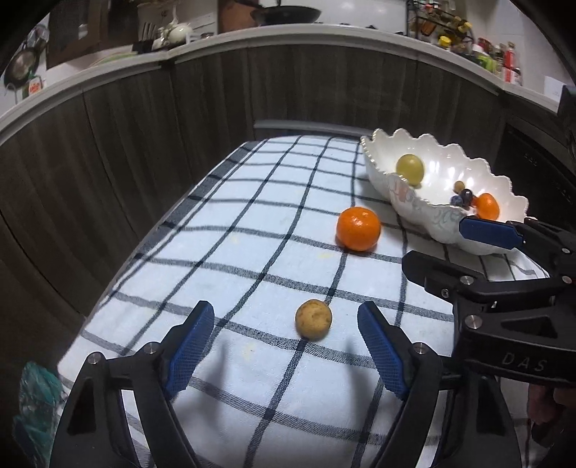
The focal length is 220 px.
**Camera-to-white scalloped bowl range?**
~17 centimetres

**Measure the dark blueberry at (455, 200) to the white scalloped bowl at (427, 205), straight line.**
~14 centimetres

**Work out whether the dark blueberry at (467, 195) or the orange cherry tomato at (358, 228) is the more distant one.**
The dark blueberry

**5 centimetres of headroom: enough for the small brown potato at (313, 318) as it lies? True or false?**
True

